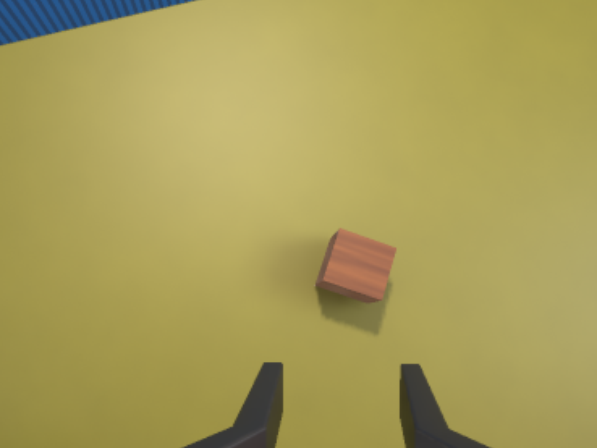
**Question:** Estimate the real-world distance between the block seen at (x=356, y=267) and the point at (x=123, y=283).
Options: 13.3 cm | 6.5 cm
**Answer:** 13.3 cm

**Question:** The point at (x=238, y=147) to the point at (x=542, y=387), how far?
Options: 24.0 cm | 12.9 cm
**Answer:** 24.0 cm

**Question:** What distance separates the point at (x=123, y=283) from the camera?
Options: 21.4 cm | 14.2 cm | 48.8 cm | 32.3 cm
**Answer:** 32.3 cm

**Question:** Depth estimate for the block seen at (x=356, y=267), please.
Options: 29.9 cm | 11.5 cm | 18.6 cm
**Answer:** 29.9 cm

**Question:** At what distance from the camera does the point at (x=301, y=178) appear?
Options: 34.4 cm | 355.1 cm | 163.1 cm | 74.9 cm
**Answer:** 34.4 cm

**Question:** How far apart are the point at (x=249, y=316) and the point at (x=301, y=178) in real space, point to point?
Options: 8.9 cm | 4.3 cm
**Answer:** 8.9 cm

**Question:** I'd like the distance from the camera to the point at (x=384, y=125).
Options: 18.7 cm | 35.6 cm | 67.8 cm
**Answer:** 35.6 cm

